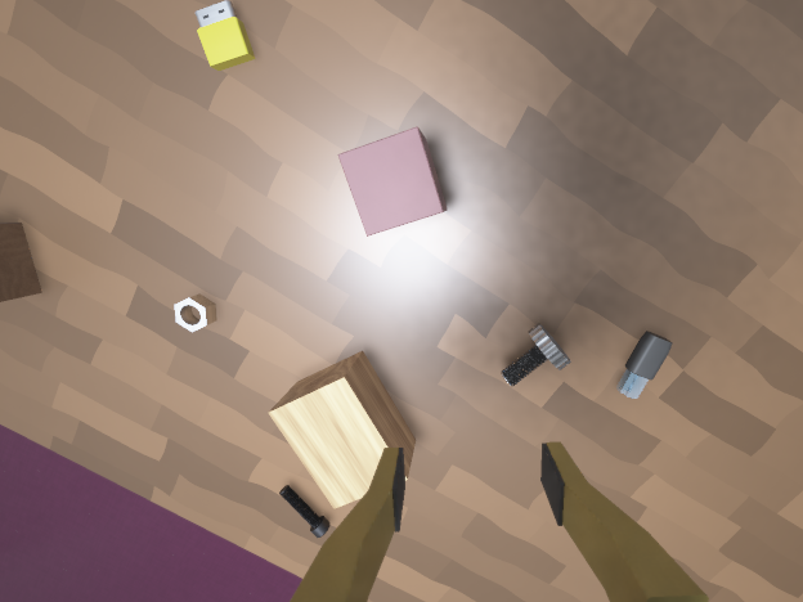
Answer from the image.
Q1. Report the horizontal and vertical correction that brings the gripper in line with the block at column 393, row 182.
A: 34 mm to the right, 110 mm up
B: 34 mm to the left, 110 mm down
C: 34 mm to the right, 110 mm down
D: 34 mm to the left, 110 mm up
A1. D

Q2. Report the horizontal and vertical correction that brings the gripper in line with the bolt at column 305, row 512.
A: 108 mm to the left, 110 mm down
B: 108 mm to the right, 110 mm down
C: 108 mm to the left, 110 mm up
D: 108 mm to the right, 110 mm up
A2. A

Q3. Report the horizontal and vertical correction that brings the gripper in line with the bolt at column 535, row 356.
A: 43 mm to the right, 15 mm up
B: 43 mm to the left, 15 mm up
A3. A

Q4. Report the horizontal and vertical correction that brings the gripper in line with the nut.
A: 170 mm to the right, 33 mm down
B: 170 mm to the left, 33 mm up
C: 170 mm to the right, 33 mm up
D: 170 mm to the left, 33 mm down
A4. B

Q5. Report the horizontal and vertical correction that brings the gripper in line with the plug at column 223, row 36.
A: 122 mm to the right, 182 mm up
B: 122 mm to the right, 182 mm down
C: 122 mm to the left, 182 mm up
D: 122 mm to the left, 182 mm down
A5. C

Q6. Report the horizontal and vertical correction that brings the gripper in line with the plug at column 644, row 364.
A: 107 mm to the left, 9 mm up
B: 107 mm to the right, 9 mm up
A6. B

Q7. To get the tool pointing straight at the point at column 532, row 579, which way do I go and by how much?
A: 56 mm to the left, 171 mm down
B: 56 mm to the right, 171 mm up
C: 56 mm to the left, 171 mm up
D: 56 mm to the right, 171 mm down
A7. D

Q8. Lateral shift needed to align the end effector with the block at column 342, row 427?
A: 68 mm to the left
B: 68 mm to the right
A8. A

